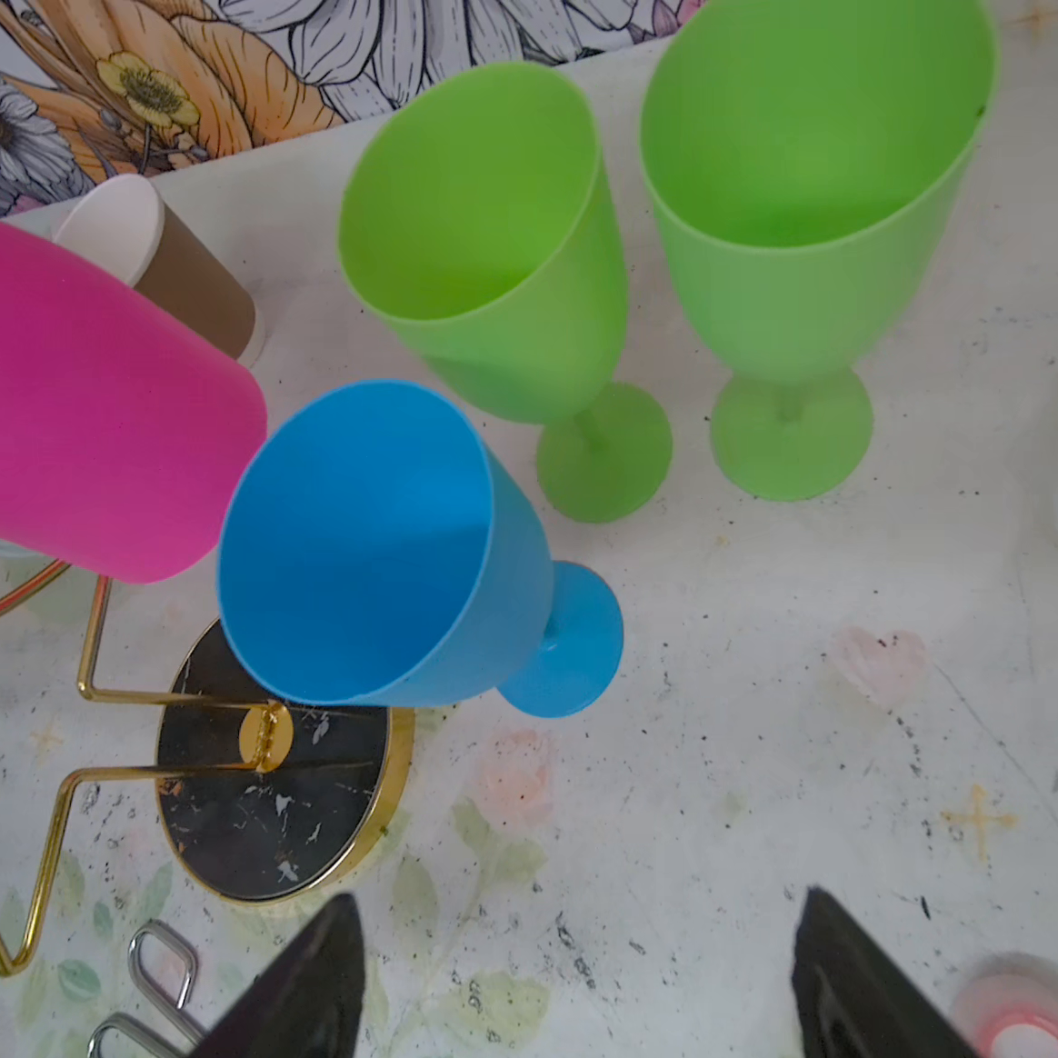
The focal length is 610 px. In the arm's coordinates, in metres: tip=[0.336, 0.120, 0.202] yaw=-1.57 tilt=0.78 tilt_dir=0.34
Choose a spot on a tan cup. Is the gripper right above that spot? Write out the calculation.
Tan cup: pixel (119, 229)
Spot straight below the gripper: (709, 810)
Error right in the image: about -0.314 m
Error up in the image: about 0.303 m
Image right, in the arm's axes = (cos(yaw), sin(yaw)) = (cos(-1.57), sin(-1.57)) = (0.001, -1.000)
Image up, in the arm's axes = (-sin(yaw), cos(yaw)) = (1.000, 0.001)
Move = error right * image right + error up * image up = -0.314 * (0.001, -1.000) + 0.303 * (1.000, 0.001) = (0.303, 0.314) m
Goal = tip + move = (0.336, 0.120) + (0.303, 0.314) = (0.639, 0.434) m
Distance to move = sqrt(0.303^2 + 0.314^2) = 0.436 m
Lined up (within 0.02 m)? 0.436 >= 0.02, so no
